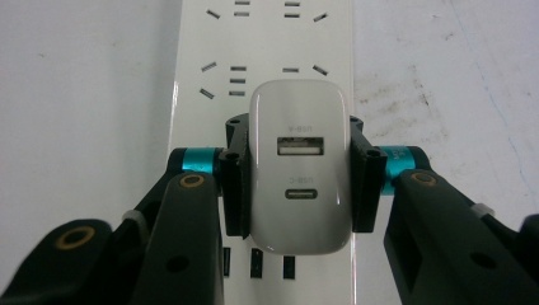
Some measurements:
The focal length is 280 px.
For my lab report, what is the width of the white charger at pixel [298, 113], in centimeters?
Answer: 3.2
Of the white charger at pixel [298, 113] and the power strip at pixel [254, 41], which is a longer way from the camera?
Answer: power strip
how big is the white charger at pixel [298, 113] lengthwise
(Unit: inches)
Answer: 2.2
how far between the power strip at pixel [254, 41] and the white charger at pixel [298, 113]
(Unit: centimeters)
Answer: 6.3
